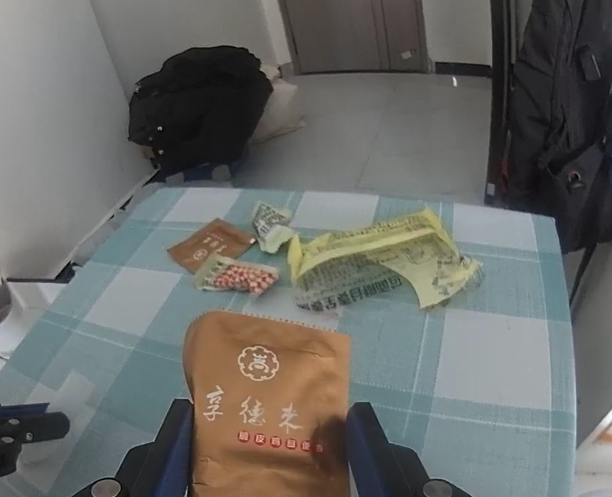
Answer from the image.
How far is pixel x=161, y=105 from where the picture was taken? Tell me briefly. It's roughly 1085 mm from the lens.
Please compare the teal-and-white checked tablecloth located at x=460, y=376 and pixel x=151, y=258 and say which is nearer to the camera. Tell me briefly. the teal-and-white checked tablecloth located at x=460, y=376
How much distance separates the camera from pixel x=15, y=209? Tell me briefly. 883 mm from the camera.
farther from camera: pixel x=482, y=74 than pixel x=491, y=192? Yes.
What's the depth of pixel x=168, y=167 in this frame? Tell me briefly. 1210 mm or so.
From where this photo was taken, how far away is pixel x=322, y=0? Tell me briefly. Its depth is about 2152 mm.
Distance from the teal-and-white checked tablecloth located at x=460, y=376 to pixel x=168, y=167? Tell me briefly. 1167 mm or so.
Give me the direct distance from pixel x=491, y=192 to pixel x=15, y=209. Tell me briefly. Straight line: 1297 mm.
